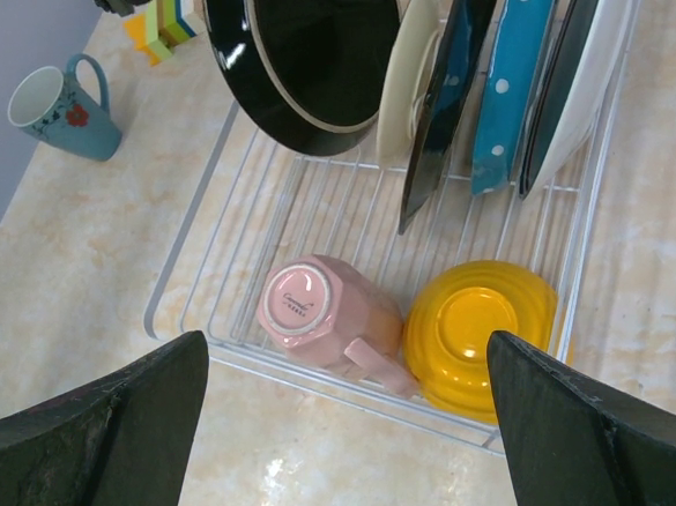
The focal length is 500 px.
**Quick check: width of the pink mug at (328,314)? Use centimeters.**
6.9 cm

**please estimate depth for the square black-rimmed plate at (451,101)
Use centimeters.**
25.4 cm

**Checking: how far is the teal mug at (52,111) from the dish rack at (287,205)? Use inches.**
11.4 in

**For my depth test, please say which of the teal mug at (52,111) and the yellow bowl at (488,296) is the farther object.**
the teal mug

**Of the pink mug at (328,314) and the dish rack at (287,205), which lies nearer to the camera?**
the pink mug

